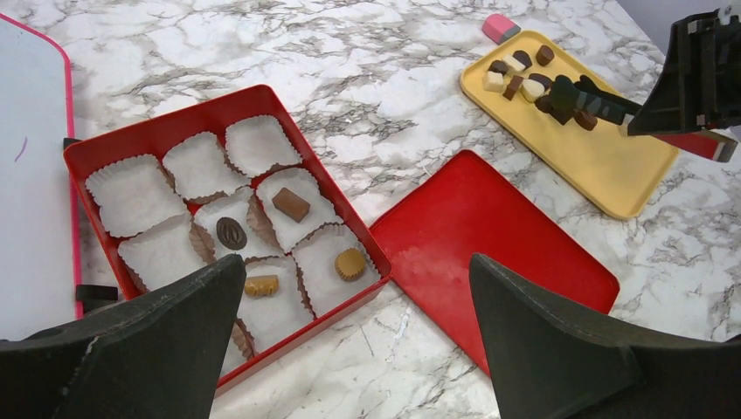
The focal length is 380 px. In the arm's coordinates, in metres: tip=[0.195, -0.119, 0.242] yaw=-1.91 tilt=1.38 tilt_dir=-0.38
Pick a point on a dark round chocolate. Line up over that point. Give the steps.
Dark round chocolate: pixel (230, 233)
Spot straight below the gripper: (318, 353)
Gap right in the picture ≈ -0.093 m
Gap up in the picture ≈ 0.108 m
Picture right, in the arm's axes = (cos(yaw), sin(yaw)) = (cos(-1.91), sin(-1.91)) = (-0.333, -0.943)
Picture up, in the arm's axes = (-sin(yaw), cos(yaw)) = (0.943, -0.333)
Move = gap right * picture right + gap up * picture up = -0.093 * (-0.333, -0.943) + 0.108 * (0.943, -0.333) = (0.133, 0.052) m
Target = tip + move = (0.195, -0.119) + (0.133, 0.052) = (0.328, -0.067) m
Length of the move = sqrt(0.133^2 + 0.052^2) = 0.143 m
Lined up before the move (within 0.02 m)? 0.143 >= 0.02, so no
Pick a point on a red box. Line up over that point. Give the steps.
Red box: pixel (153, 135)
Spot straight below the gripper: (318, 353)
Gap right in the picture ≈ -0.176 m
Gap up in the picture ≈ 0.193 m
Picture right, in the arm's axes = (cos(yaw), sin(yaw)) = (cos(-1.91), sin(-1.91)) = (-0.333, -0.943)
Picture up, in the arm's axes = (-sin(yaw), cos(yaw)) = (0.943, -0.333)
Move = gap right * picture right + gap up * picture up = -0.176 * (-0.333, -0.943) + 0.193 * (0.943, -0.333) = (0.241, 0.102) m
Target = tip + move = (0.195, -0.119) + (0.241, 0.102) = (0.436, -0.017) m
Length of the move = sqrt(0.241^2 + 0.102^2) = 0.262 m
Lined up before the move (within 0.02 m)? 0.262 >= 0.02, so no
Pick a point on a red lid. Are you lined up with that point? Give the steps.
Red lid: pixel (467, 216)
Spot straight below the gripper: (318, 353)
Gap right in the picture ≈ 0.164 m
Gap up in the picture ≈ 0.157 m
Picture right, in the arm's axes = (cos(yaw), sin(yaw)) = (cos(-1.91), sin(-1.91)) = (-0.333, -0.943)
Picture up, in the arm's axes = (-sin(yaw), cos(yaw)) = (0.943, -0.333)
Move = gap right * picture right + gap up * picture up = 0.164 * (-0.333, -0.943) + 0.157 * (0.943, -0.333) = (0.093, -0.207) m
Target = tip + move = (0.195, -0.119) + (0.093, -0.207) = (0.288, -0.326) m
Length of the move = sqrt(0.093^2 + (-0.207)^2) = 0.227 m
Lined up (within 0.02 m)? 0.227 >= 0.02, so no
